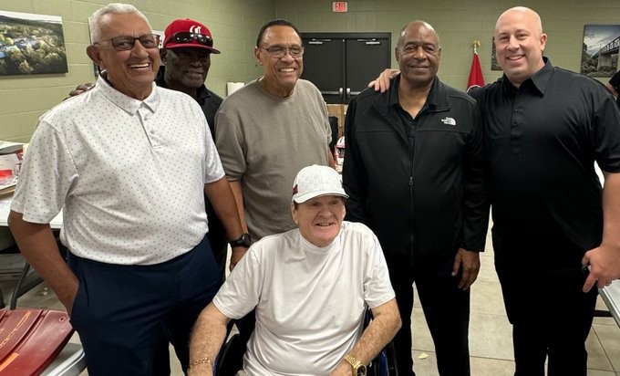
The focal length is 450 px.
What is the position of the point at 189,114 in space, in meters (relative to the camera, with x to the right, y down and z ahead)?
(-0.43, -0.26, 1.63)

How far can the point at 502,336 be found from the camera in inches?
108

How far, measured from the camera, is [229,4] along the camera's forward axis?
247 inches

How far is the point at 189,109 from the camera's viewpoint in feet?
5.40

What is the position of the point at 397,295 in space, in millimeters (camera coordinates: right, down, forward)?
(370, 455, 1934)

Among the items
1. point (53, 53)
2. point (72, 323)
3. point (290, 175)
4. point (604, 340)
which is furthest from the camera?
point (53, 53)

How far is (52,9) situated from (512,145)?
342 cm

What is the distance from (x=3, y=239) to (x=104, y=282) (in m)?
2.12

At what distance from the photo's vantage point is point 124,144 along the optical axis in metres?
1.41

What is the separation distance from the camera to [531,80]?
1679 millimetres

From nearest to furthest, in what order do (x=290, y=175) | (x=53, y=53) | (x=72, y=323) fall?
1. (x=72, y=323)
2. (x=290, y=175)
3. (x=53, y=53)

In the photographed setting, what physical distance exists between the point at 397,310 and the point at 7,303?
9.60ft

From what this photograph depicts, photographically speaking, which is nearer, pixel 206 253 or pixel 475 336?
pixel 206 253

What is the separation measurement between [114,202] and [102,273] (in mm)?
246

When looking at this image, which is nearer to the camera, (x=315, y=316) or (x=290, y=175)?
(x=315, y=316)

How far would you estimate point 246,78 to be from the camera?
7059 millimetres

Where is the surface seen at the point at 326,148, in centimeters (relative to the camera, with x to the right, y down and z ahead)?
(8, -19, 213)

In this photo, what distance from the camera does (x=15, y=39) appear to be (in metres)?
3.17

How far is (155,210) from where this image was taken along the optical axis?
4.79 ft

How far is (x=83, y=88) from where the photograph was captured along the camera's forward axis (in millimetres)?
2393

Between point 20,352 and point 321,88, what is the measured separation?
7.49m

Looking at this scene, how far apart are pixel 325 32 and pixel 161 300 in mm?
7400

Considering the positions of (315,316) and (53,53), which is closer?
(315,316)
